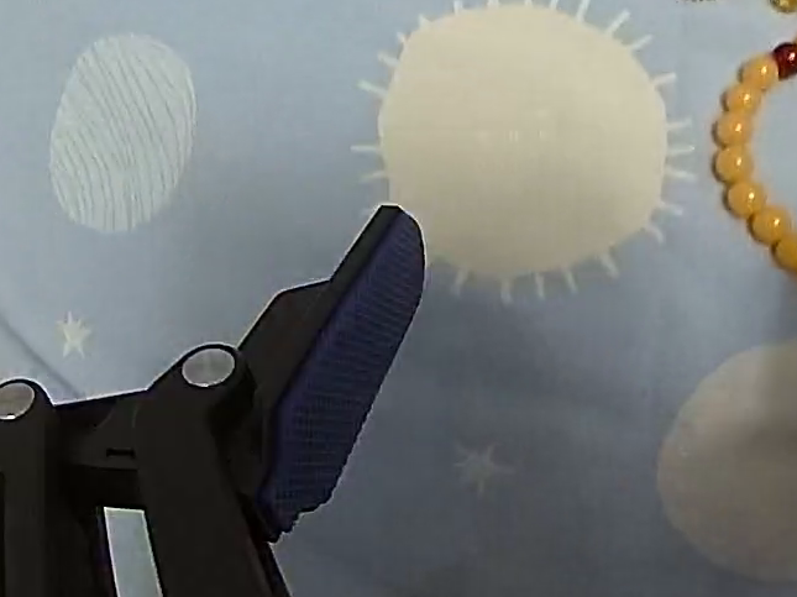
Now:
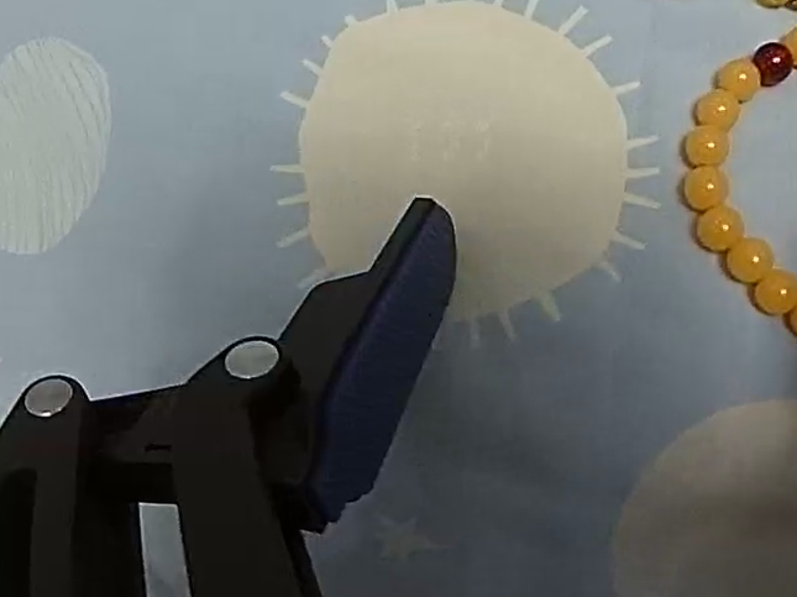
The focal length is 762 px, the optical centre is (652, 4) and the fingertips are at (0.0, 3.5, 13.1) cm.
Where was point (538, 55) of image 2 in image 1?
[588, 51]
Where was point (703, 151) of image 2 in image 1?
[731, 133]
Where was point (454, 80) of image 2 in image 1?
[516, 72]
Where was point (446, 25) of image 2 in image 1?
[507, 24]
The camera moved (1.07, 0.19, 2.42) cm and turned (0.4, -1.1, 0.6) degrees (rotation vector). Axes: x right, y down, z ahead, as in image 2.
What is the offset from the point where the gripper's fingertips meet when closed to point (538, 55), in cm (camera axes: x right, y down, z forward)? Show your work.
In image 1: (588, 51)
Lens distortion: small
Corrected for the turn = (588, 51) rotated by (-0.4, 1.1, -0.6) degrees = (603, 57)
Parallax in x = 603 − 538 = 65 px
Pixels from centre = 603 − 652 = -49 px
Depth = (focal length × move right − pixels from centre × move ahead) / parallax = (762 × 1.07 − (-49) × 2.42) / 65 = (815.34 − (-118.58)) / 65 = 933.92 / 65 = 14.4 cm
Right of the camera = (x − centre x) × depth / focal length = (538 − 652) × 14.4 / 762 = -2.2 cm
Down from the camera = (y − centre y) × depth / focal length = (55 − 4) × 14.4 / 762 = 1.0 cm
From the fingertips = (right, down, depth) − fingertips = (-2.2, 1.0, 14.4) − (0.0, 3.5, 13.1) = (-2.2, -2.5, 1.3) cm
Between the fingers? no
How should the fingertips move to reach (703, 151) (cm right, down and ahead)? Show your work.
In image 1: (731, 133)
Lens distortion: small
Corrected for the turn = (731, 133) rotated by (-0.4, 1.1, -0.6) degrees = (747, 138)
Parallax in x = 747 − 703 = 44 px
Pixels from centre = 747 − 652 = 95 px
Depth = (focal length × move right − pixels from centre × move ahead) / parallax = (762 × 1.07 − 95 × 2.42) / 44 = (815.34 − 229.9) / 44 = 585.44 / 44 = 13.3 cm
Right of the camera = (x − centre x) × depth / focal length = (703 − 652) × 13.3 / 762 = 0.9 cm
Down from the camera = (y − centre y) × depth / focal length = (151 − 4) × 13.3 / 762 = 2.6 cm
From the fingertips = (right, down, depth) − fingertips = (0.9, 2.6, 13.3) − (0.0, 3.5, 13.1) = (0.9, -0.9, 0.2) cm
Between the fingers? yes
